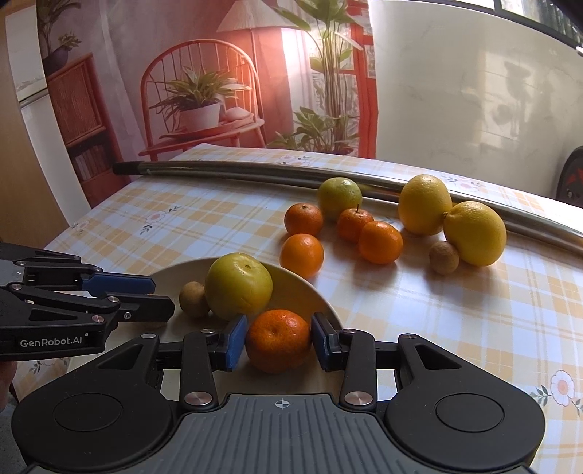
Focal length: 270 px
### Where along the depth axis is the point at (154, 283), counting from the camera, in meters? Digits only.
0.200

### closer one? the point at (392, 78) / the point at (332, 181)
point at (332, 181)

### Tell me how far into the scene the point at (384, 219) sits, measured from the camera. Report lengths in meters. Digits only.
0.283

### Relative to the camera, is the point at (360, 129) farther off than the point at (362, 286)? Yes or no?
Yes

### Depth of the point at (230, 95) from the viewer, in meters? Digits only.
0.823

